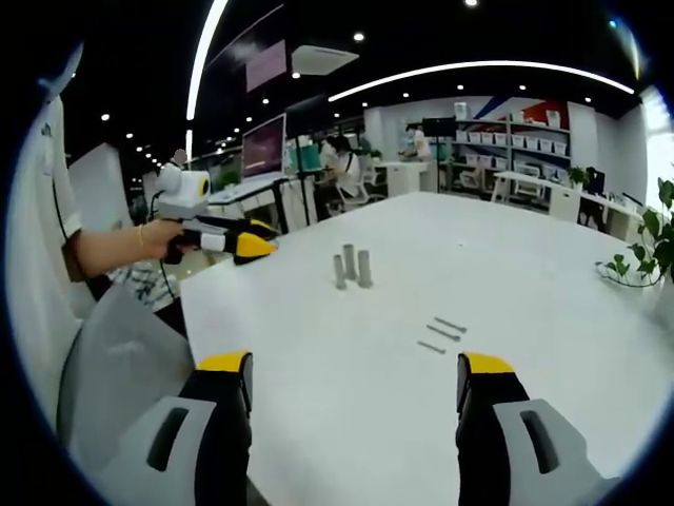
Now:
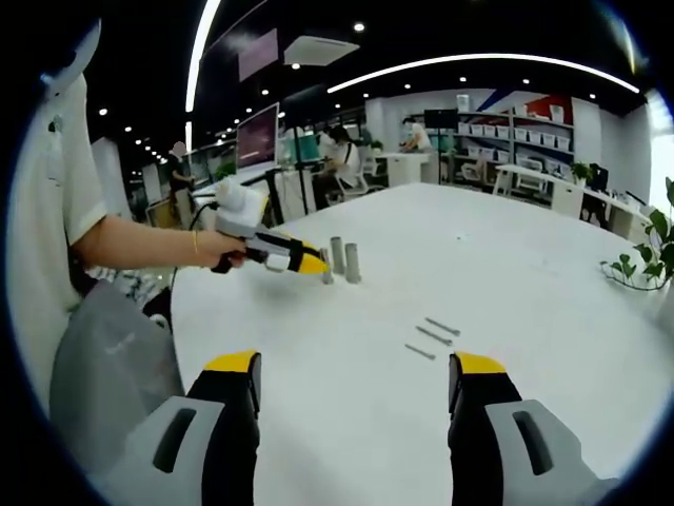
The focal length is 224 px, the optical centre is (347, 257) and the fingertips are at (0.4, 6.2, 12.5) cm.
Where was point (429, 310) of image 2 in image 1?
[436, 310]
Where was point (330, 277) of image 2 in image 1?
[343, 283]
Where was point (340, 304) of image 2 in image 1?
[352, 307]
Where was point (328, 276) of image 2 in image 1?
[341, 282]
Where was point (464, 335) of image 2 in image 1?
[470, 332]
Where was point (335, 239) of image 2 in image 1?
[348, 247]
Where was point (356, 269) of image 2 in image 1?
[368, 274]
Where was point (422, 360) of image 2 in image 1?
[432, 355]
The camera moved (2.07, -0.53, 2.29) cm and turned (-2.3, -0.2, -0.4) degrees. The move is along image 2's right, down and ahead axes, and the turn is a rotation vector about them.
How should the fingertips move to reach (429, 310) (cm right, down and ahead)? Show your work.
Same point in image 1: (436, 310)
Lens distortion: small
Without the rotation = (436, 310) rotated by (2.3, 0.2, 0.4) degrees = (436, 301)
Parallax in y = 301 - 310 = -9 px, too small to triangulate
Depth by eye ≈ 29.1 cm
Right of the camera ≈ 11.3 cm
Down from the camera ≈ 7.4 cm
Offset = (right, down, depth) - fingertips = (11.3, 7.4, 29.1) - (0.4, 6.2, 12.5) = (10.9, 1.2, 16.6) cm
Would closing now pinch that exact spot? no
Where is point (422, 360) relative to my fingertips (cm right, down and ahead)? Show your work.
Same point in image 1: (432, 355)
Lens distortion: large, but it mostly cancels out here
Without the rotation = (432, 355) rotated by (2.3, 0.2, 0.4) degrees = (431, 345)
Parallax in y = 345 - 360 = -15 px
Pixels from centre = 345 - 257 = 88 px
Depth = (focal length · move down - pixels from centre · move ahead) / parallax = (224 · (-0.53) - 88 · 2.29) / (-15) = (-118.72 - 201.52) / (-15) = -320.24 / (-15) = 21.3 cm
Right of the camera ≈ 8.0 cm
Down from the camera ≈ 11.0 cm
Offset = (right, down, depth) - fingertips = (8.0, 11.0, 21.3) - (0.4, 6.2, 12.5) = (7.6, 4.8, 8.8) cm
Would closing now pinch that exact spot? no
